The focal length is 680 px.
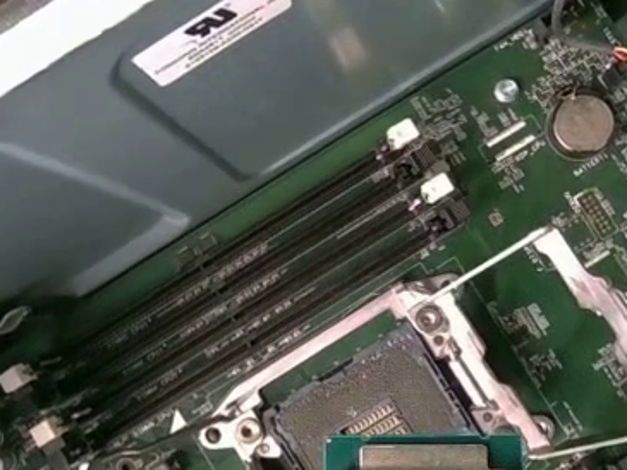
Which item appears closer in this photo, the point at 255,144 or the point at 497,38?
the point at 255,144

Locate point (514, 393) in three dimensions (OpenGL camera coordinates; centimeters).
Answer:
(6.2, -4.9, -20.4)

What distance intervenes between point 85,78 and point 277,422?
0.464 feet

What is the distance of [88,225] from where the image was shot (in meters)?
0.187

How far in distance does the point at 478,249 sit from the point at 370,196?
0.041 metres

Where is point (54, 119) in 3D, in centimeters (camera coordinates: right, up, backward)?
(-4.6, 2.0, -12.6)

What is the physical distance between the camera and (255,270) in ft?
0.761

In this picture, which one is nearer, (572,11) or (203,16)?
(203,16)

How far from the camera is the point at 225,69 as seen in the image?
14.6 centimetres

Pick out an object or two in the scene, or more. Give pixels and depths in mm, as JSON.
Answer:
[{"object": "cpu cover", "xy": [603, 314], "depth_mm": 218}]

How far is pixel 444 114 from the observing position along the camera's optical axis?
0.231m

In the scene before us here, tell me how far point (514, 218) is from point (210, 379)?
0.382 ft

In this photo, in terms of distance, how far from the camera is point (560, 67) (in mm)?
227

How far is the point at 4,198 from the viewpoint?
0.146m

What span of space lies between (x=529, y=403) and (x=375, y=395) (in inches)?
2.04

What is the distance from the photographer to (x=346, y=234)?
0.751ft

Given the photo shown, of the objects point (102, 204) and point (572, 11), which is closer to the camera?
point (102, 204)

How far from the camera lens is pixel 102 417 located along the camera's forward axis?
0.235 meters
